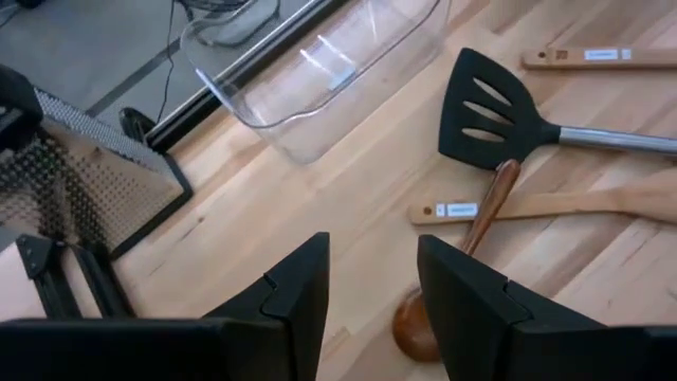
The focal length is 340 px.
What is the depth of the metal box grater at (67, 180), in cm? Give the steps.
Real size ~ 12.7 cm
Endpoints: (38, 235), (100, 121)
Size in pixels = sqrt((100 - 38)**2 + (235 - 121)**2) = 130 px
Distance from the camera = focal length * real size / size in pixels = 340 * 12.7 / 130 = 33.2 cm
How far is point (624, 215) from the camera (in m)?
0.310
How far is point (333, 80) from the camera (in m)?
0.424
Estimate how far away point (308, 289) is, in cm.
7.3
